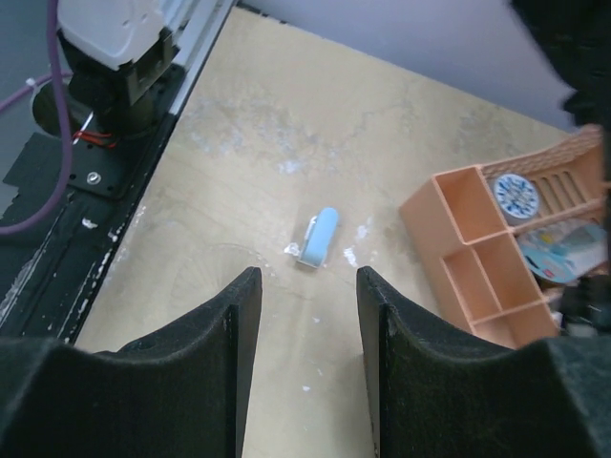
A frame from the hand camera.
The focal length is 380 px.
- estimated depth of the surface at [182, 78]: 479 millimeters
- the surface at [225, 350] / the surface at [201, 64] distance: 502 millimeters
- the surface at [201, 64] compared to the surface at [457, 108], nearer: the surface at [201, 64]
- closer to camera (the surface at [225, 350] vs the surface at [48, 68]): the surface at [225, 350]
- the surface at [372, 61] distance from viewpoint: 575 millimeters
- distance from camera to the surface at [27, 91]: 423 millimeters
